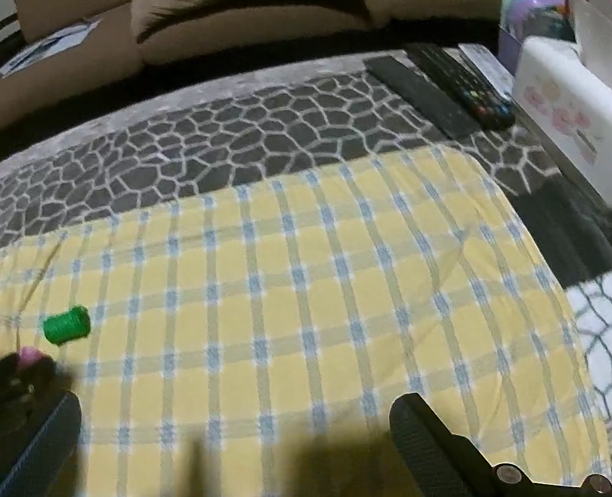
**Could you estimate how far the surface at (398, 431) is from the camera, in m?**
0.102 m

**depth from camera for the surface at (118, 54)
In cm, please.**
73.5 cm

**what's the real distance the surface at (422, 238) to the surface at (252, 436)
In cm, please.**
16.8 cm

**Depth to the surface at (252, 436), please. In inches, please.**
7.2 in

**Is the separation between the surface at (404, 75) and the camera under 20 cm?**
nope

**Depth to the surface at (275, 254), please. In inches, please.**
10.2 in

